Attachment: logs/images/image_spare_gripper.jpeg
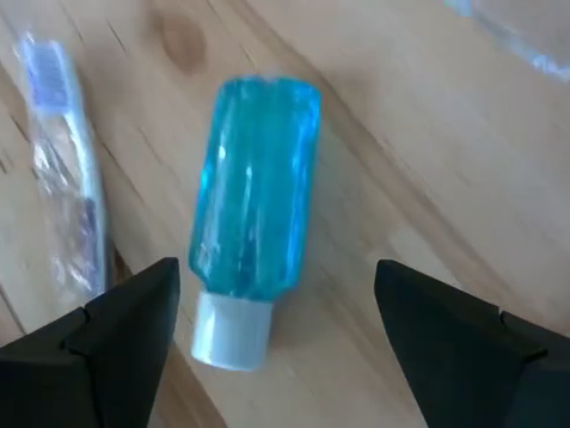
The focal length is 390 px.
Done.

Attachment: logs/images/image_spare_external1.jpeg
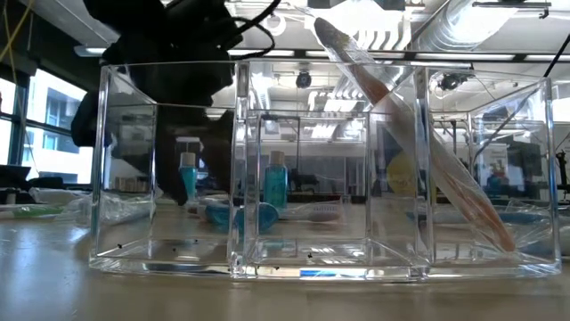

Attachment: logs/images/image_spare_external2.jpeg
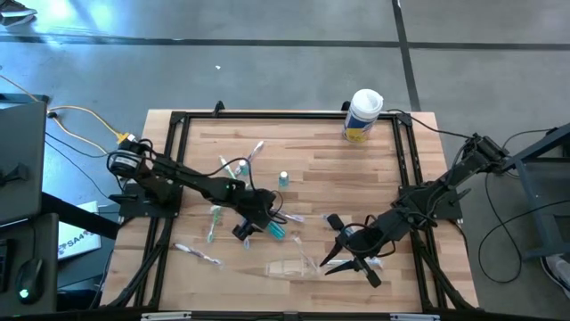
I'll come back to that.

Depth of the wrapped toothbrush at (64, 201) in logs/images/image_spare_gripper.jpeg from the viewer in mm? 147
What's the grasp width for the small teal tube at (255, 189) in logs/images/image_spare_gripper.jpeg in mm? 35
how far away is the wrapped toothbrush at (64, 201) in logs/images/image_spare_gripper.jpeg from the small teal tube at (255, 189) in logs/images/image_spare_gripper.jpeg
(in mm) 80
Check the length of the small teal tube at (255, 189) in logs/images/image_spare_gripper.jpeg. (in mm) 89
